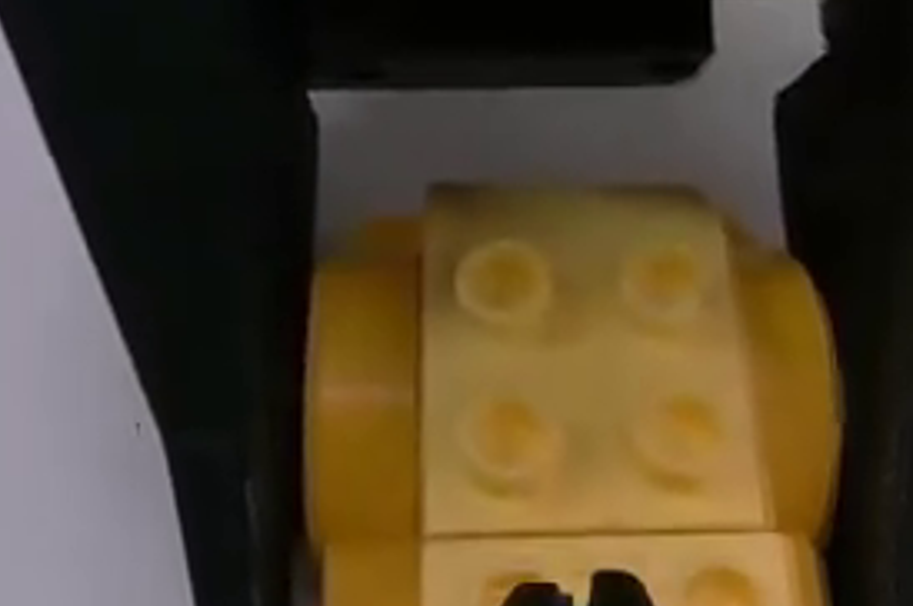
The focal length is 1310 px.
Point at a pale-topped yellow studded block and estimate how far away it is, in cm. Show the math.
Pixel: (584, 374)
Edge pixels: (424, 364), (747, 355)
Span in the image = √((747 - 424)² + (364 - 355)²) = 323 px
True span ≈ 3.2 cm
Distance = focal length × true span / span in the image = 1310 × 3.2 / 323 = 13.0 cm
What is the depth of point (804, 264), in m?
0.155
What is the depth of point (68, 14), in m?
0.104
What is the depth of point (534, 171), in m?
0.192
